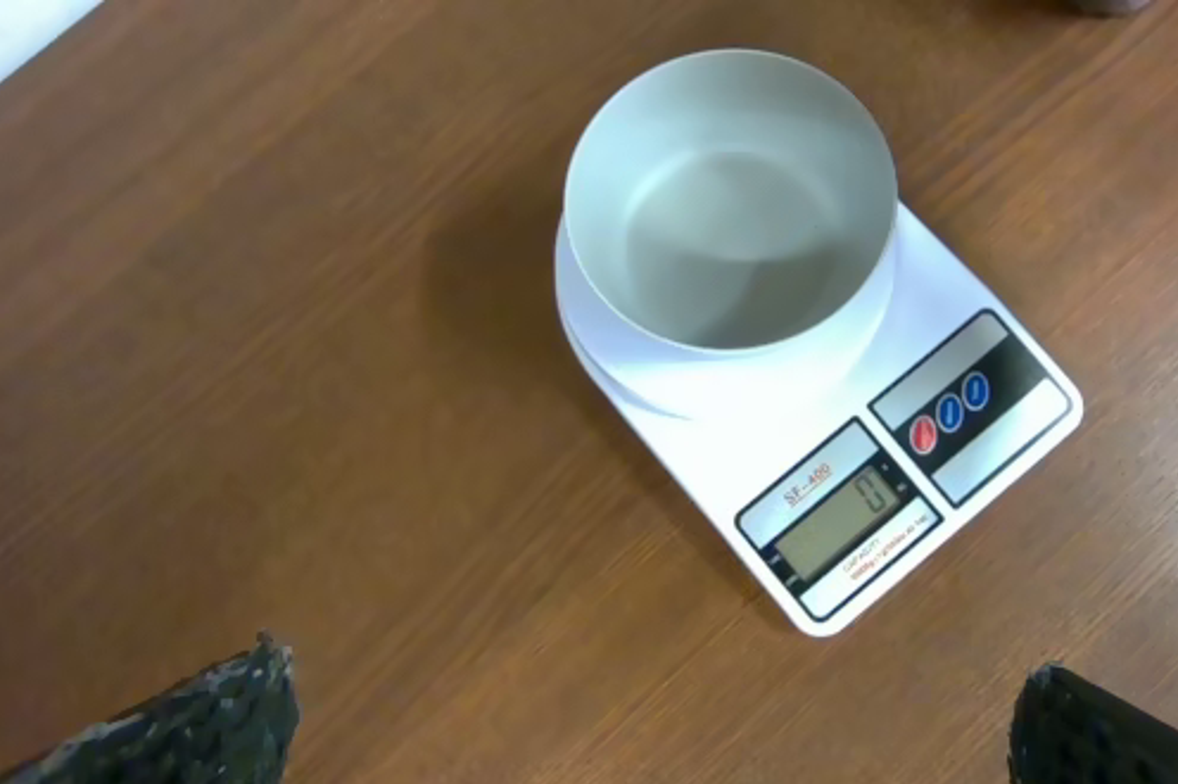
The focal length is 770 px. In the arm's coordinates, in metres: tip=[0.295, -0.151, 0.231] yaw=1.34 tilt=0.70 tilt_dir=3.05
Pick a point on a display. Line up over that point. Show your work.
Display: pixel (863, 502)
Going straight down, the gripper lands at: (728, 642)
Offset right in the picture ~ 0.057 m
Offset up in the picture ~ 0.056 m
Picture right, in the arm's axes = (cos(yaw), sin(yaw)) = (cos(1.34), sin(1.34)) = (0.229, 0.973)
Picture up, in the arm's axes = (-sin(yaw), cos(yaw)) = (-0.973, 0.229)
Move = offset right * picture right + offset up * picture up = 0.057 * (0.229, 0.973) + 0.056 * (-0.973, 0.229) = (-0.041, 0.068) m
Target = tip + move = (0.295, -0.151) + (-0.041, 0.068) = (0.254, -0.083) m
Distance to move = sqrt((-0.041)**2 + 0.068**2) = 0.079 m
Lined up before moving (within 0.02 m)? 0.079 >= 0.02, so no
